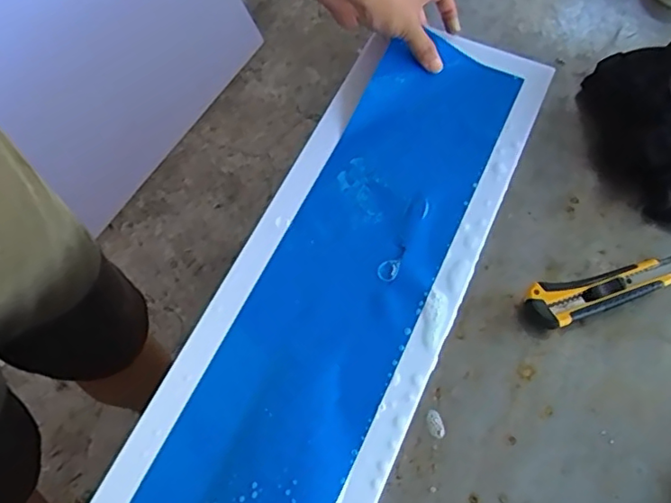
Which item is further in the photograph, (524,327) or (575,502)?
(524,327)

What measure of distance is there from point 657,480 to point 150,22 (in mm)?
1538

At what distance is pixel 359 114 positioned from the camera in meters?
0.623

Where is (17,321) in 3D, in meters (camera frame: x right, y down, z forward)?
(-0.303, 0.069, 0.603)

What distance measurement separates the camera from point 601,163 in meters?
0.598

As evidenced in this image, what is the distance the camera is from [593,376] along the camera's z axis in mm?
493

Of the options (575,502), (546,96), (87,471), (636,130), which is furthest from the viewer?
(87,471)

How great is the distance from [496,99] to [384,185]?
0.157 meters

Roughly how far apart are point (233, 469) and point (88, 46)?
1358 mm

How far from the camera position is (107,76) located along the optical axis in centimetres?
155.2

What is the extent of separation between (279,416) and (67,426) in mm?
946

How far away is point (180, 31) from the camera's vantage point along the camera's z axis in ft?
5.221

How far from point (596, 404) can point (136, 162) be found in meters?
1.307

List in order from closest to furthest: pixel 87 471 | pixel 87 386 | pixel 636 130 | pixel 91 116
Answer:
pixel 636 130 < pixel 87 386 < pixel 87 471 < pixel 91 116

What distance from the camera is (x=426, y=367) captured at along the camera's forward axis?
0.493 metres

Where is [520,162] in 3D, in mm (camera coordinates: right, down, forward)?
(186, -89, 592)

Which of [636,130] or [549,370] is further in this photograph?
[636,130]

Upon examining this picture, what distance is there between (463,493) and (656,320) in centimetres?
23.4

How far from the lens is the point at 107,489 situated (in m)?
0.466

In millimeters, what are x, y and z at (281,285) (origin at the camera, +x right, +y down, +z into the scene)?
(-47, 31, 542)

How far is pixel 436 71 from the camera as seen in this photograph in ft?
2.090

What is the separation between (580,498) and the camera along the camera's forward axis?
1.462 feet

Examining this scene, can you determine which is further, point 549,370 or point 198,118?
point 198,118
